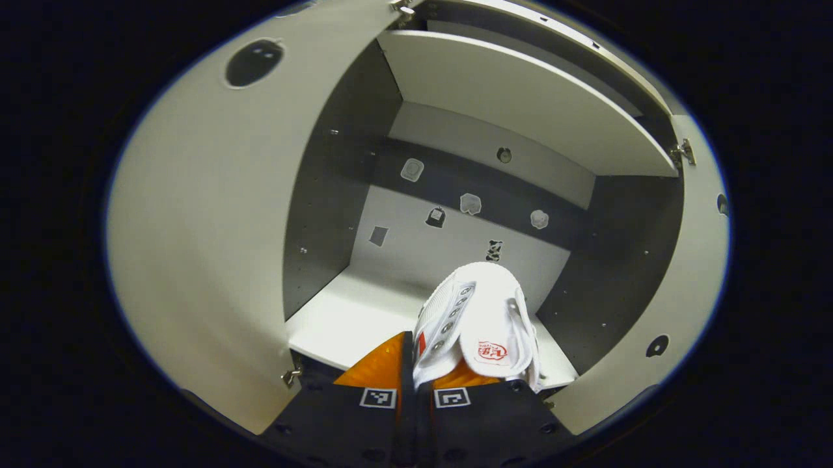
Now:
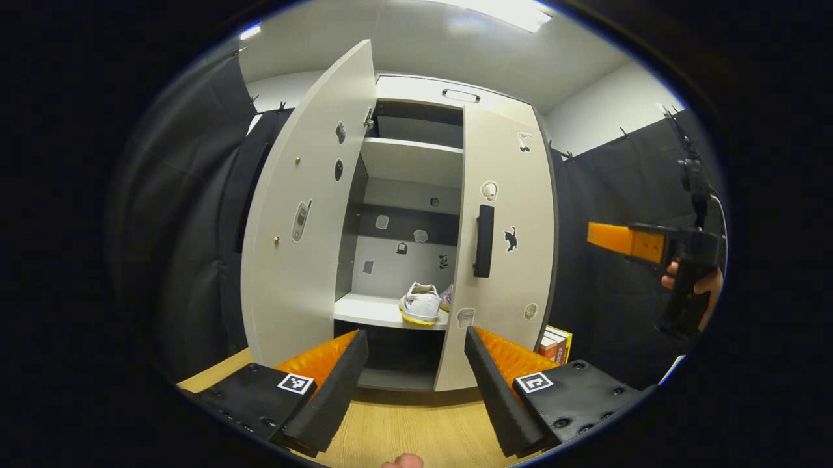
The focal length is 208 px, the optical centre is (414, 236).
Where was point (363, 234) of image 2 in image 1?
[378, 183]
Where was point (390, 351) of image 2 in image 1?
hidden
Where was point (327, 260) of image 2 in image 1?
[247, 269]
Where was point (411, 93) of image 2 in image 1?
out of view
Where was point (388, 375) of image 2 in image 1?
hidden
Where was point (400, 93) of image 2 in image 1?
out of view
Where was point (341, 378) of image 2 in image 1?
on the gripper
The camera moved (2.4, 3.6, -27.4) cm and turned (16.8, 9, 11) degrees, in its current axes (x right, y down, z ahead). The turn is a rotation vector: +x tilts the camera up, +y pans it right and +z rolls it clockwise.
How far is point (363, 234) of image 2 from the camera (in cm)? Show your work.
Match in image 1: (378, 183)
Lens distortion: too large to triangulate
Estimated depth ~ 69.5 cm
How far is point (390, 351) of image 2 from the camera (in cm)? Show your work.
Match in image 1: hidden, so can't triangulate
Estimated depth ~ 58.4 cm
